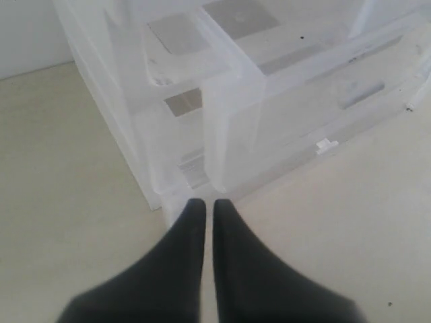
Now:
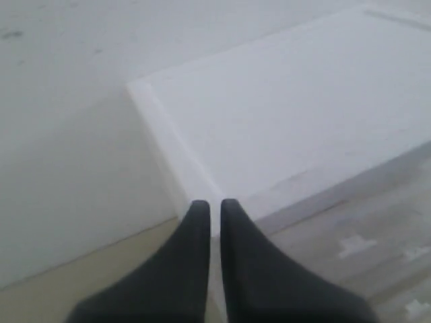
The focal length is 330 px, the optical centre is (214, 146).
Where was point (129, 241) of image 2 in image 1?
[19, 89]
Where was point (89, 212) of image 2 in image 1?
out of view
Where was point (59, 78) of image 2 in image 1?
out of view
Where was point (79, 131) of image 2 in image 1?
out of view
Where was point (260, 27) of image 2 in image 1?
out of view
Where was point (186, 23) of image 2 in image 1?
out of view
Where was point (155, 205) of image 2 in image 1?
[49, 48]
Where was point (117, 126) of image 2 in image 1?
out of view
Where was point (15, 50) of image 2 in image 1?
out of view
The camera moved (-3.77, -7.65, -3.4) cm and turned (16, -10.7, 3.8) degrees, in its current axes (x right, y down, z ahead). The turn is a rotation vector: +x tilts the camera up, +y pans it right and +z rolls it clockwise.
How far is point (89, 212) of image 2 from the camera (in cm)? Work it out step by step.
Match in image 1: out of view, so can't triangulate
Estimated depth ≈ 46.2 cm
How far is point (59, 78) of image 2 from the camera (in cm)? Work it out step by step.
Match in image 1: out of view, so can't triangulate
Estimated depth ≈ 34.9 cm
